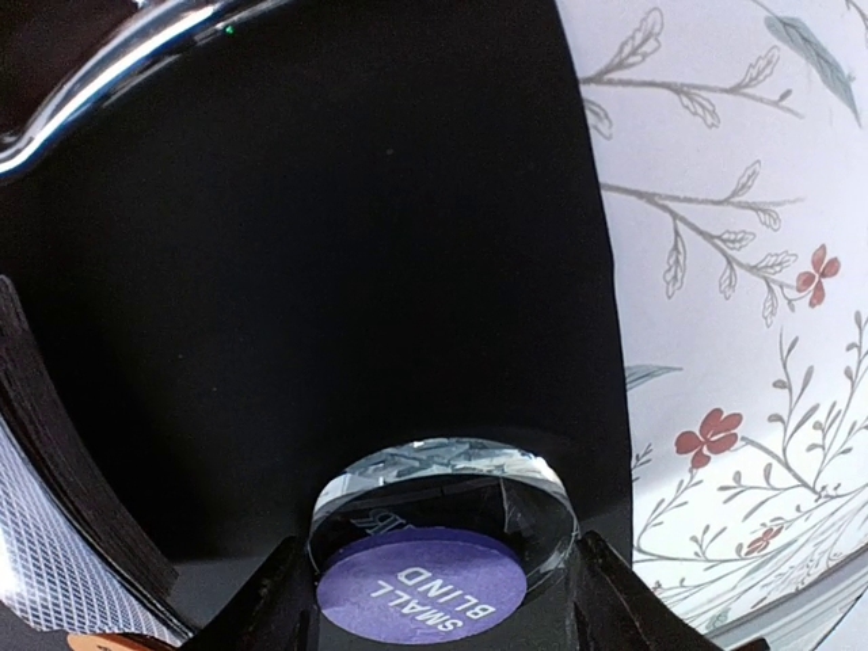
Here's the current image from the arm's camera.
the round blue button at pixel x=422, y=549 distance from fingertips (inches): 0.7
